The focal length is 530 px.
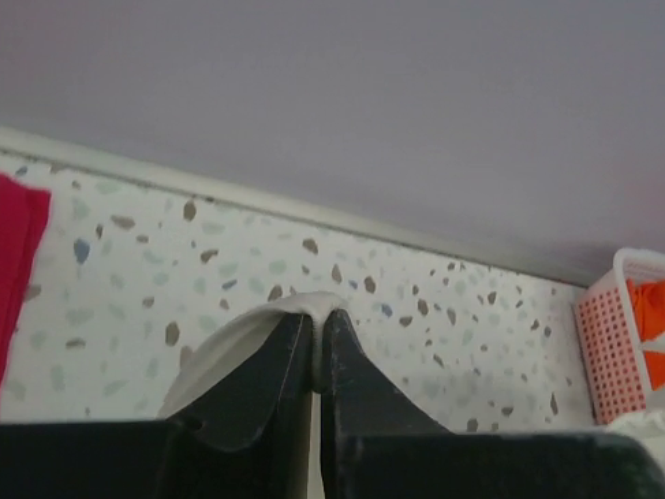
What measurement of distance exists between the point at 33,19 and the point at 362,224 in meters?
0.363

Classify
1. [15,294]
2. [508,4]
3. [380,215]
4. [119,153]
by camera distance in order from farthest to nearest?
[380,215], [119,153], [15,294], [508,4]

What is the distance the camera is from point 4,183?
0.424m

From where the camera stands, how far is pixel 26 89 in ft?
1.385

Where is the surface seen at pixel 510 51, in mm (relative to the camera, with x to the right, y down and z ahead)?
(127, -142, 372)

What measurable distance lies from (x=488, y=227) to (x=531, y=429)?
0.784 ft

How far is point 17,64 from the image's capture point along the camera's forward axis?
1.302 feet

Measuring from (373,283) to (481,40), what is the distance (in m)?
0.290

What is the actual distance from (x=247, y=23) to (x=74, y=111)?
184mm

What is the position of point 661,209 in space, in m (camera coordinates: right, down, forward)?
(0.372, -0.045, 0.584)

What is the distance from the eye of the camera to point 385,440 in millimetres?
34

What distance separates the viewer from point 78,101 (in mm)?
435

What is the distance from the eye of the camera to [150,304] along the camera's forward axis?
0.464 m

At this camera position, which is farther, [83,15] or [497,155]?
[497,155]

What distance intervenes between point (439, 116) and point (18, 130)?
0.365 meters

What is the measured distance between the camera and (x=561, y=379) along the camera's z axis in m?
0.663

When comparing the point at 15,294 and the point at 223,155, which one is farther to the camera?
the point at 223,155

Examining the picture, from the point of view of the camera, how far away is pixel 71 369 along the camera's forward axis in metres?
0.419

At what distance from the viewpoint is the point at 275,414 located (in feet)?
0.258

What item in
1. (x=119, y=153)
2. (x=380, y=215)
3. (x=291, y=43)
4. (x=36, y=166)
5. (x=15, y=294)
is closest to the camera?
(x=291, y=43)

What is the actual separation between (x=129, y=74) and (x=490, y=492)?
43.4 centimetres

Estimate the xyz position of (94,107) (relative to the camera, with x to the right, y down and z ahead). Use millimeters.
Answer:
(-196, -117, 440)
